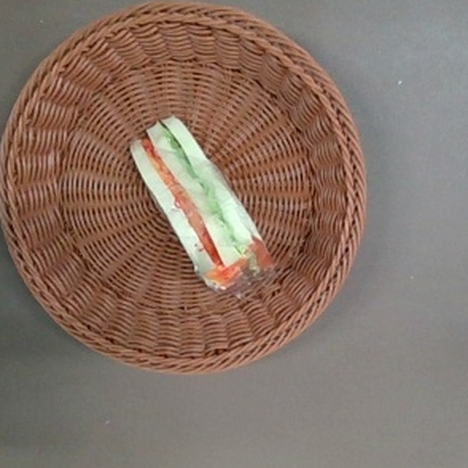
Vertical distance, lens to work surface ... 54.6 centimeters
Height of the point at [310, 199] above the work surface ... 1.5 centimeters
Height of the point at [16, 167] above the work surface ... 4.7 centimeters
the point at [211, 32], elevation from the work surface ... 4.6 centimeters
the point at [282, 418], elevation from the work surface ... 0.0 centimeters
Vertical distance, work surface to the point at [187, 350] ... 4.5 centimeters
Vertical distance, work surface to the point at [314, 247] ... 2.8 centimeters
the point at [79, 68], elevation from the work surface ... 4.0 centimeters
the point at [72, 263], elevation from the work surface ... 2.0 centimeters
